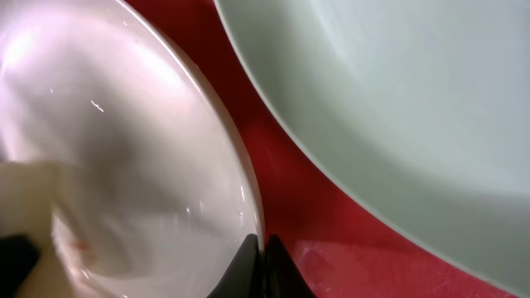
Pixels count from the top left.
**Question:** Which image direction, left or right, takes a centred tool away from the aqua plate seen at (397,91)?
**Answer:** Left

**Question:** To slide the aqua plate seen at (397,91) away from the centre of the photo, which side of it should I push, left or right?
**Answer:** Left

